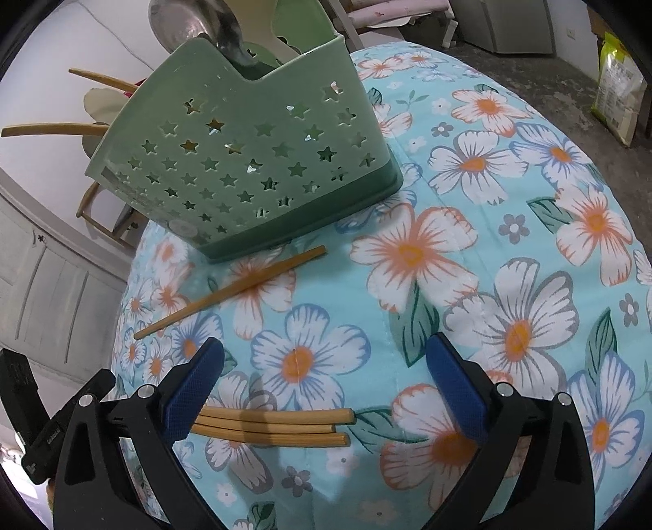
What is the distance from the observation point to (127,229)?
1072 millimetres

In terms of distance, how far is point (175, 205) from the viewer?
14.5 cm

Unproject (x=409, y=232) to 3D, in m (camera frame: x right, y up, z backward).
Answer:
(0.048, 0.021, -0.133)

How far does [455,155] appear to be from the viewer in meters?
0.137

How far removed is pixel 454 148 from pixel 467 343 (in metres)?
0.126

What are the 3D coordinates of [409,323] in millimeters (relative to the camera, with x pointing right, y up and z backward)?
(41, -25, -111)

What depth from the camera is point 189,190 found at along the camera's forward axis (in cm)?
13.4

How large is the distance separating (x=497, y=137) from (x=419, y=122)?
64 mm

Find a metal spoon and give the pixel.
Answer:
(195, 20)

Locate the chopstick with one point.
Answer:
(232, 292)

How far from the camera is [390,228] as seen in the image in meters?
0.139

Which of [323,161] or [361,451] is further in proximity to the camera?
[323,161]

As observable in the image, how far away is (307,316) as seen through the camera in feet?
0.454

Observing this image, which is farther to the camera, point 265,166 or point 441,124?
point 441,124

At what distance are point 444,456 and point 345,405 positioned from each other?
0.053 m

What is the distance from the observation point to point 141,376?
0.188 m

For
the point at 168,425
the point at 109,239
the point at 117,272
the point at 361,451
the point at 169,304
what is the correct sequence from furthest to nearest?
the point at 117,272 > the point at 109,239 > the point at 169,304 > the point at 361,451 > the point at 168,425

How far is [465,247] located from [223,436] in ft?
0.573

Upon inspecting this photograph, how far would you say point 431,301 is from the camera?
11.1 cm

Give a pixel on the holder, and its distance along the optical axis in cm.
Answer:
(248,162), 12.3 cm
